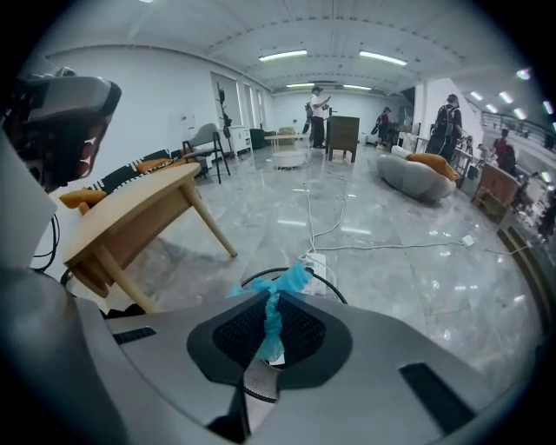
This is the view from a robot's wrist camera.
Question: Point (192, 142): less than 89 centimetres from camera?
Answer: No.

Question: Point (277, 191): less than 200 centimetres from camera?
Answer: Yes.

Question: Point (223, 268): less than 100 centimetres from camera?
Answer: Yes.

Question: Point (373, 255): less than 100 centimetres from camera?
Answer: Yes.

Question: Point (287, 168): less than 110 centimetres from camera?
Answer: No.

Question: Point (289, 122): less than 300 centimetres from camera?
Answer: No.

